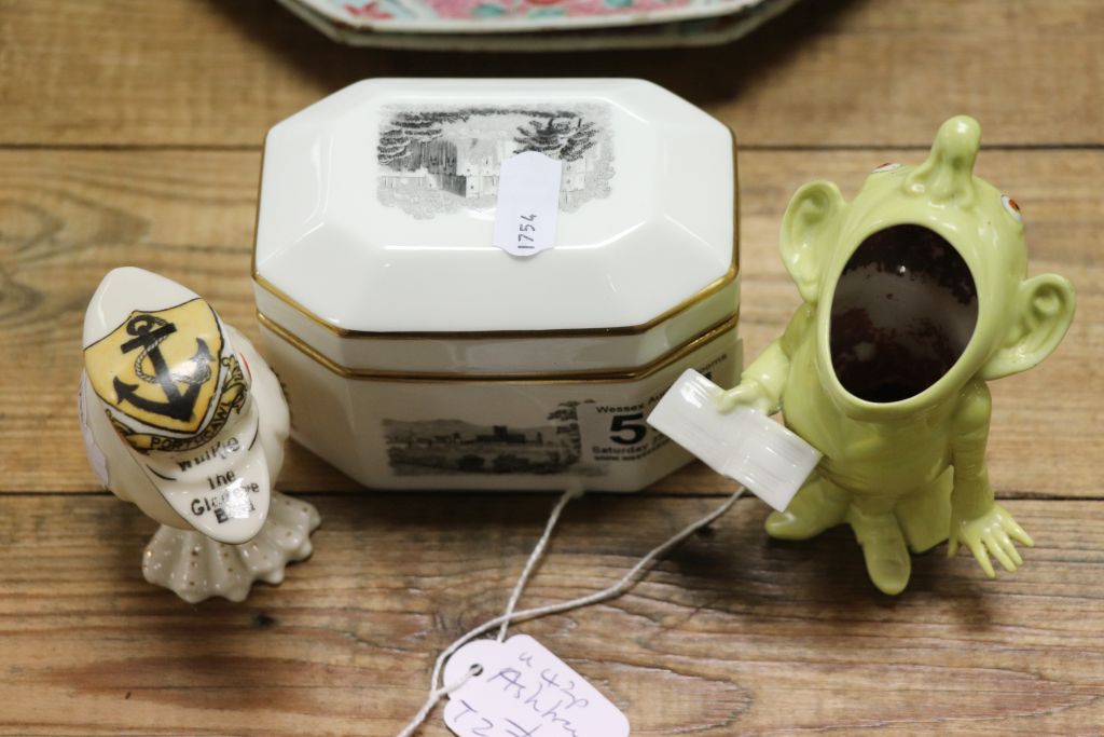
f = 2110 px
The octagonal lidded box at (475, 309) sits 53.7cm from the camera.
The octagonal lidded box at (475, 309) has a width of 12.5cm.
From the image, the width of the crested china bird figurine at (188, 436) is estimated at 5.0cm.
